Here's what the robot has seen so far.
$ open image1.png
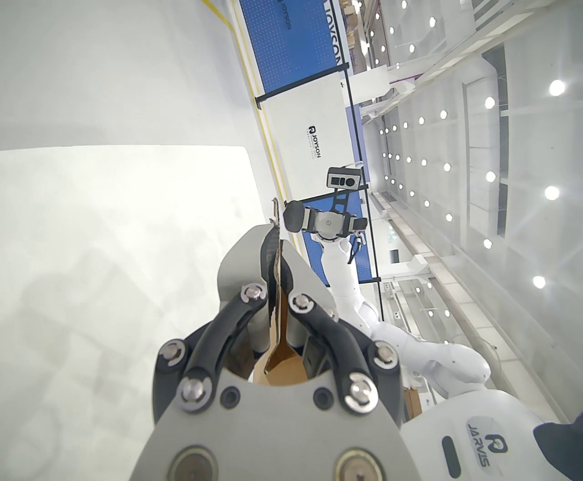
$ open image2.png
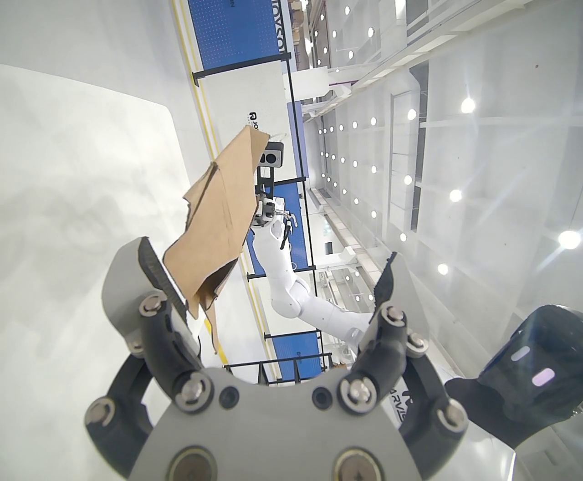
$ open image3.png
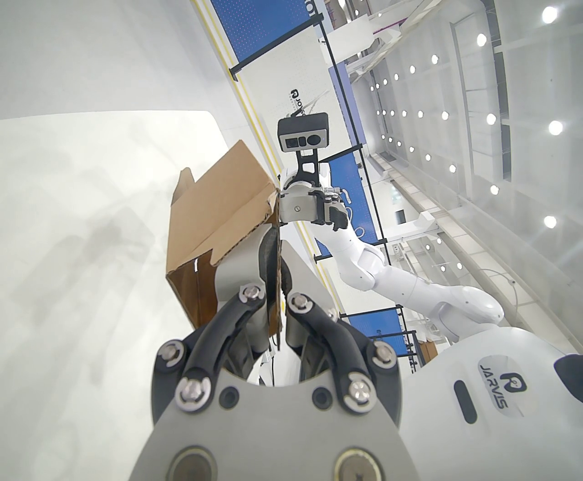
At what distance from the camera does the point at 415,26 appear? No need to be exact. 444 centimetres
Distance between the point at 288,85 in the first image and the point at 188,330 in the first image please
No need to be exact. 318 centimetres
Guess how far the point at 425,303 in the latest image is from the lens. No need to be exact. 55 centimetres
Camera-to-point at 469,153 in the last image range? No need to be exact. 447 centimetres
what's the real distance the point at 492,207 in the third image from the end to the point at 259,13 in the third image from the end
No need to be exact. 522 centimetres
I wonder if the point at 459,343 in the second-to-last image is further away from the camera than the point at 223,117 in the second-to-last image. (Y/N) Y
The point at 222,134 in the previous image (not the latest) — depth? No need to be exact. 285 centimetres
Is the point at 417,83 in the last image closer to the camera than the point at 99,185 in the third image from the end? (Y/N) N
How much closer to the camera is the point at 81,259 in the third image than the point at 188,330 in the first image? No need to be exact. 11 centimetres
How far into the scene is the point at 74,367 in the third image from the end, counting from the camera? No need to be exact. 19 centimetres
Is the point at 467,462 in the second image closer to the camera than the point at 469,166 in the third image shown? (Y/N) Y
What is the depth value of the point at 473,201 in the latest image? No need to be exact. 480 centimetres
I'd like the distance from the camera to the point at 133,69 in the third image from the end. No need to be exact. 104 centimetres
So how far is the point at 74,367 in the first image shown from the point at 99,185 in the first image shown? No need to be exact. 19 centimetres
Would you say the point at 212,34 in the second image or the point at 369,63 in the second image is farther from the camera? the point at 369,63 in the second image
